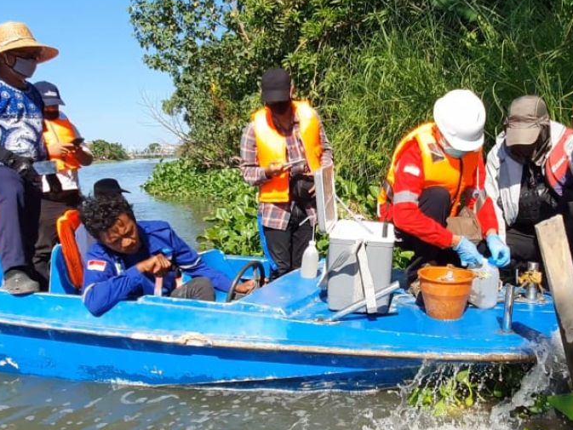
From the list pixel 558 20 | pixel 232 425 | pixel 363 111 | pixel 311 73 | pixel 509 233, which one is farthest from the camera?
pixel 311 73

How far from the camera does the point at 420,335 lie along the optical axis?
3204 millimetres

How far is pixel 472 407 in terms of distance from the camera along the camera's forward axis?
11.0 feet

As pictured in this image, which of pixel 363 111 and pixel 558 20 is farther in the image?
pixel 363 111

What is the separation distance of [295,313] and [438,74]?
151 inches

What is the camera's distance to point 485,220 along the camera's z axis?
400 centimetres

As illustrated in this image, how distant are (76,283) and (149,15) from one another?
13303mm

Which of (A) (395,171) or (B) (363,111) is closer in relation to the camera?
(A) (395,171)

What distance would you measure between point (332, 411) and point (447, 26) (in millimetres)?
5315

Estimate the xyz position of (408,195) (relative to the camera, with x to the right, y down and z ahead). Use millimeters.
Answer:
(738, -118, 3809)

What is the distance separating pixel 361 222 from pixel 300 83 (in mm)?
6612

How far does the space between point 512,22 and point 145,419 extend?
4880 mm

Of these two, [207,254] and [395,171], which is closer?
[395,171]

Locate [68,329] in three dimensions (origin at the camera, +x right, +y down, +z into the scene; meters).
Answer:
(-1.31, 0.70, 3.97)

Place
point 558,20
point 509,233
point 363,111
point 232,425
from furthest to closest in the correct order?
point 363,111, point 558,20, point 509,233, point 232,425

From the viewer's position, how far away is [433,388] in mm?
3310

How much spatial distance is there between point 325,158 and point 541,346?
226 cm

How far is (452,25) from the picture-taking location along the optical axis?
7.43 m

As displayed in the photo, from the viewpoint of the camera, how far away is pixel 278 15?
404 inches

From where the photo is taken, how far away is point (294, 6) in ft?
32.5

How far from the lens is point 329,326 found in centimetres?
338

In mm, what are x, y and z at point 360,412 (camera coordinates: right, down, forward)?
(410, 1088, 3482)

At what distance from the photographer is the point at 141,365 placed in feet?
13.0
